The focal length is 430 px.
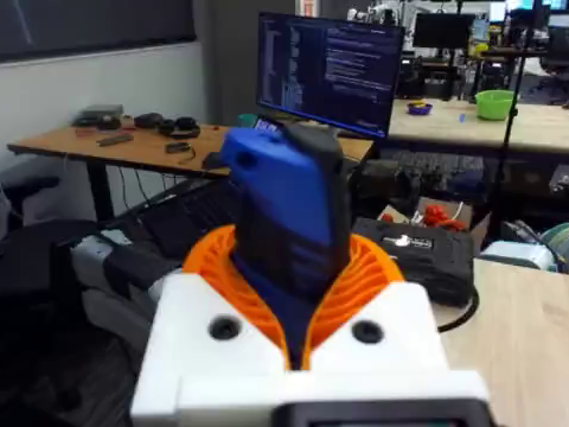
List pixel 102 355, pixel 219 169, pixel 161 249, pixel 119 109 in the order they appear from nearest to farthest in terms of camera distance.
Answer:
pixel 161 249, pixel 219 169, pixel 102 355, pixel 119 109

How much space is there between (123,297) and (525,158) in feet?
6.70

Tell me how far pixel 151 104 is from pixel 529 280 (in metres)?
3.03

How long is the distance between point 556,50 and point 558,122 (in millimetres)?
4971

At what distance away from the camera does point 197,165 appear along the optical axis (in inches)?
70.57

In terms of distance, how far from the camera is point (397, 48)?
4.542ft

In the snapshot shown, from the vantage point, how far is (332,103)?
162.7 cm

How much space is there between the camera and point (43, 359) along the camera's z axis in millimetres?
1988

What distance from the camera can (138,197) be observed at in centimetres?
339.6

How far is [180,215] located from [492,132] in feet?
5.83

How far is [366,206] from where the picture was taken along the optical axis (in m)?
2.67

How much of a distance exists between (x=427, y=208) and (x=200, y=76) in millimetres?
3064

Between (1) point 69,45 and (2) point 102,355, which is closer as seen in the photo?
(2) point 102,355

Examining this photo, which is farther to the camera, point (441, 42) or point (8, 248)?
point (441, 42)

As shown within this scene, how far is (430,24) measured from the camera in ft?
18.24

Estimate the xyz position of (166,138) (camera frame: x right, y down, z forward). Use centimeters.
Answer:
(-59.9, -38.3, 219.2)

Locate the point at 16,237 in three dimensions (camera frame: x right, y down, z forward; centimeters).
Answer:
(-116.0, 10.5, 186.6)

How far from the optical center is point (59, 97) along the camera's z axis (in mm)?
2559

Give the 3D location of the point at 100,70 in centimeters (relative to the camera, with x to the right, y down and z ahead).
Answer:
(-120.3, -93.4, 280.6)

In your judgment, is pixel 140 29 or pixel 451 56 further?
pixel 451 56

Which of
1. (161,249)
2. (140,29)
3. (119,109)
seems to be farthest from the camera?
(140,29)

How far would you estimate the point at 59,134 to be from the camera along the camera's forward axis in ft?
7.62

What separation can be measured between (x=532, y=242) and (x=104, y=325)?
3.035 ft
